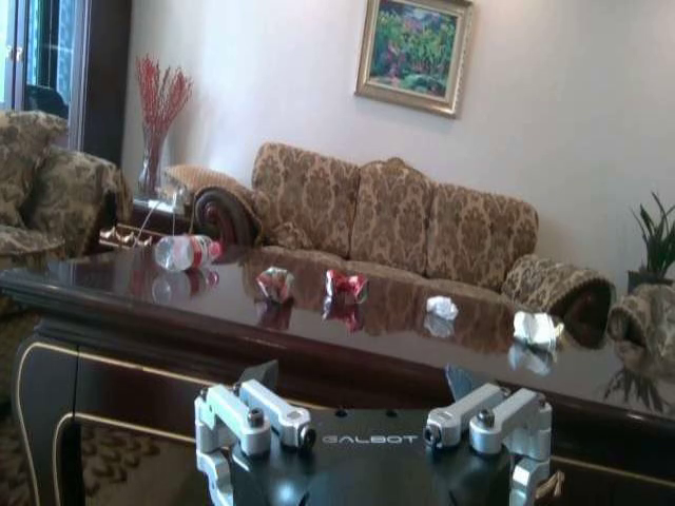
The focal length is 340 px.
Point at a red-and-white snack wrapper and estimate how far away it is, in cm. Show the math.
Pixel: (345, 289)
Edge pixels: (326, 287), (367, 287)
Size in pixels = 367 − 326 = 41 px
Actual size ≈ 10.6 cm
Distance from the camera = focal length × actual size ÷ size in pixels = 340 × 10.6 ÷ 41 = 87.9 cm
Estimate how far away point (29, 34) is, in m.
2.268
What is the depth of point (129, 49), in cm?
263.3
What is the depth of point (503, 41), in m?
2.569
